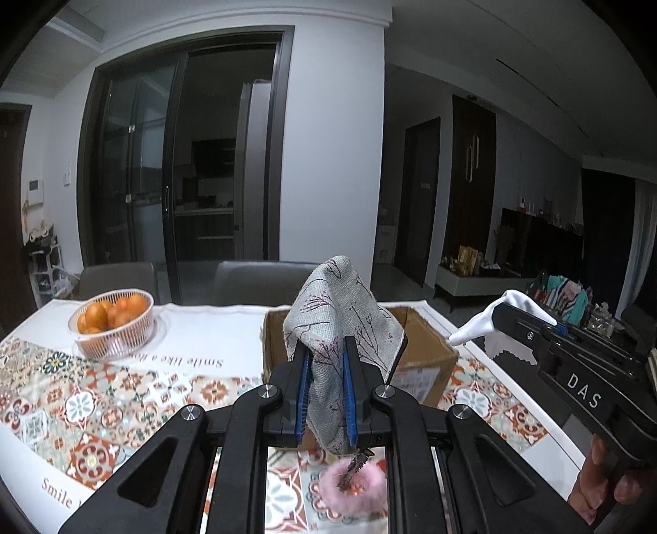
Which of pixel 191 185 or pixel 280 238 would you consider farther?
pixel 191 185

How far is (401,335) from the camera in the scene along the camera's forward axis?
0.158m

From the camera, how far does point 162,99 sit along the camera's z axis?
108.0 centimetres

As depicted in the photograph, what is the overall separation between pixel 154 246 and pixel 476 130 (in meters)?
3.202

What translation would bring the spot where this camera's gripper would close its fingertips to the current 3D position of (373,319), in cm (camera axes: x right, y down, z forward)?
(2.9, -1.1, 1.7)

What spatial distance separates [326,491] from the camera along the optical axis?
19.8 cm

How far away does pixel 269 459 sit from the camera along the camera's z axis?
26.8 cm

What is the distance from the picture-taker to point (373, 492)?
19.0cm

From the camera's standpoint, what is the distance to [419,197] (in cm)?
296.0

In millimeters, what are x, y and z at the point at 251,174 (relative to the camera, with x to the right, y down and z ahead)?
(-467, -656, 1441)

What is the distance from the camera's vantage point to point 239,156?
1455 mm

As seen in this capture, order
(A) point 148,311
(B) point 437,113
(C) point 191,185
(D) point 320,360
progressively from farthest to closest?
1. (C) point 191,185
2. (B) point 437,113
3. (A) point 148,311
4. (D) point 320,360

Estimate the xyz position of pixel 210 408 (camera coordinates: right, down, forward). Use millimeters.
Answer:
(-187, 208, 339)

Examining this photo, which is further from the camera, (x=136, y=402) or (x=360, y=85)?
(x=360, y=85)

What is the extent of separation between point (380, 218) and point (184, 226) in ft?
9.293

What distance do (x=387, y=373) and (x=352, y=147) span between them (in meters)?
1.439

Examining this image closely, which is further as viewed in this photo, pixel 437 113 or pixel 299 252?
pixel 437 113

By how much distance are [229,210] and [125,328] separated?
2.988m

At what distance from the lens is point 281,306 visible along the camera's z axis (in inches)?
28.24

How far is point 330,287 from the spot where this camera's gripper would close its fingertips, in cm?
3.1

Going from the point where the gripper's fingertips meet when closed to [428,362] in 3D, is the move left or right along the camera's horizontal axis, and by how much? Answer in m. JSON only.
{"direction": "right", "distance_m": 0.117}

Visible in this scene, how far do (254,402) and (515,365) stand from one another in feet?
2.066

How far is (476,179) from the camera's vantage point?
7.290 ft

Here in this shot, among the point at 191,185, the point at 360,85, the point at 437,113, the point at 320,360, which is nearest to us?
the point at 320,360

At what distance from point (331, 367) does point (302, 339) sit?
1.8 cm

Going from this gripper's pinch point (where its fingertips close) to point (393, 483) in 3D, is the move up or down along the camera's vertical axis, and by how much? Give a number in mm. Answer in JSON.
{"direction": "down", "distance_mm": 16}

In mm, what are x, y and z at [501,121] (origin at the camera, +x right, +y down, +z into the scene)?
(2113, -1897, 2027)
